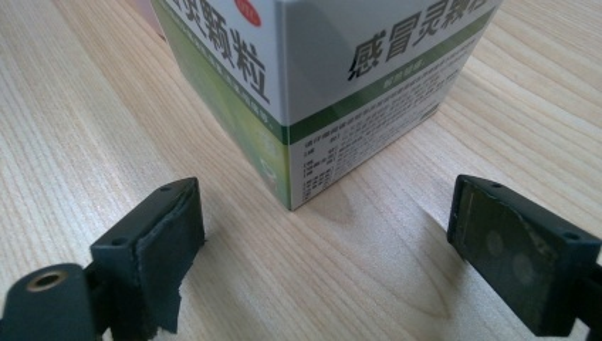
- distance from camera to point (x=558, y=40): 0.148 meters.
- dist point (x=369, y=290) to point (x=206, y=78): 0.078 meters.
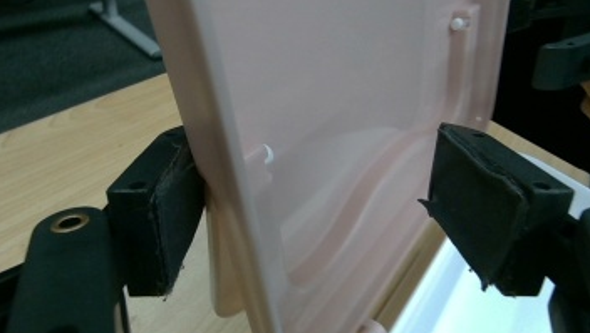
- distance from camera to point (x=126, y=54): 1.503 meters.
- dist point (x=69, y=40) to point (x=558, y=56): 1.766 meters.
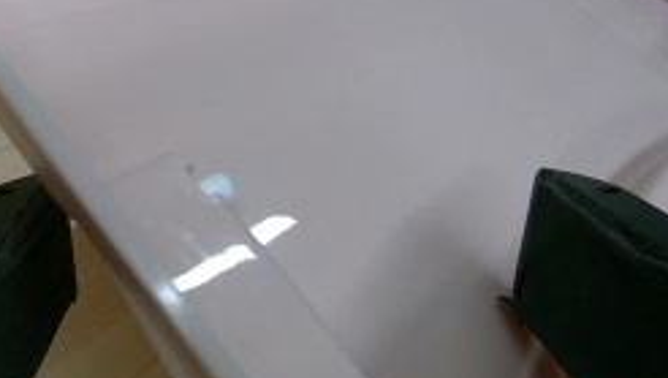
- distance from camera to point (x=194, y=4): 0.140 meters.
- dist point (x=55, y=354) to point (x=14, y=357): 0.086 meters.
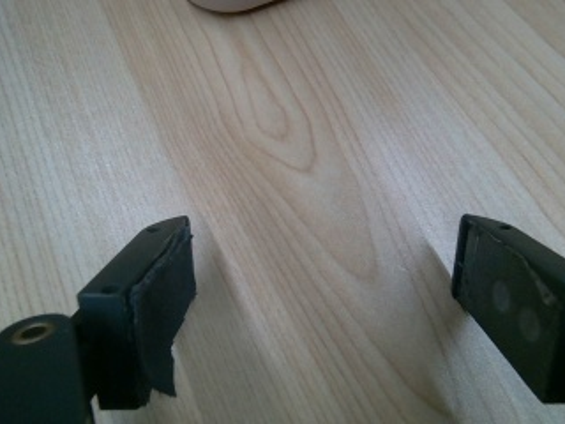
- distance from camera to point (x=399, y=269): 0.106 meters.
- dist point (x=242, y=216) to point (x=399, y=269): 0.047 meters.
